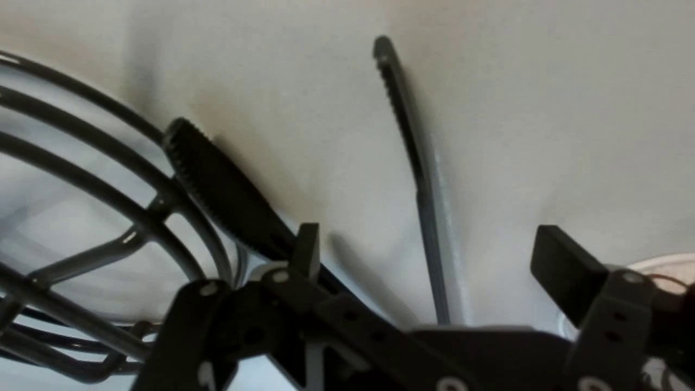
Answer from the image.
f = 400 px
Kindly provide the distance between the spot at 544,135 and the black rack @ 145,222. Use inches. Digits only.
5
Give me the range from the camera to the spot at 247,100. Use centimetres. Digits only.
13
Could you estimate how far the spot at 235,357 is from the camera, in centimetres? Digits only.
11
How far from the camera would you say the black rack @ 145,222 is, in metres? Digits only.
0.13
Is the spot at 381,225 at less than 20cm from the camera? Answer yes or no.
Yes
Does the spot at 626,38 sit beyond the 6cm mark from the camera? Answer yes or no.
Yes
